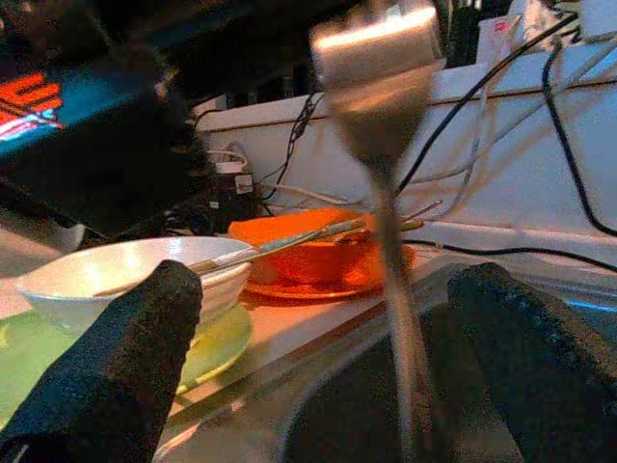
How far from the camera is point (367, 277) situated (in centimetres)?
40.3

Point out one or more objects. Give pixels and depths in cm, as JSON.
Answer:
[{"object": "blurred fork", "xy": [387, 173], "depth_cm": 11.0}]

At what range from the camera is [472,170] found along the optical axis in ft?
1.575

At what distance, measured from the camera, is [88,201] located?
84 mm

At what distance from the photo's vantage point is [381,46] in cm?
9.8

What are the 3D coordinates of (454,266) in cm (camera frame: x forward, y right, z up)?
(44.7, 17.1, -4.9)

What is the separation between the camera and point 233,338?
286 millimetres

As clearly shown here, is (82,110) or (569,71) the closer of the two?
(82,110)

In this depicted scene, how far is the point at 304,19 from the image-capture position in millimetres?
93

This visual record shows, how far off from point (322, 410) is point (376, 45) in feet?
0.731

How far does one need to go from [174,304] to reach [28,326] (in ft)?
1.012

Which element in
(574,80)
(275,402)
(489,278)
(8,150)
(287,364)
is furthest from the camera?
(574,80)

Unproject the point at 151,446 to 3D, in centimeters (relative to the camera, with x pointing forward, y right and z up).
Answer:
(6.9, -2.8, -4.0)

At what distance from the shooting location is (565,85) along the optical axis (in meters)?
0.366

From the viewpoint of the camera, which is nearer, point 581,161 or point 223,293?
point 223,293

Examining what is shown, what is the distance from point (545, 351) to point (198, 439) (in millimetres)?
184

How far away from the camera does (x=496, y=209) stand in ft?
1.542

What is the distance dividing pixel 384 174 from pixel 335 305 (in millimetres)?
277
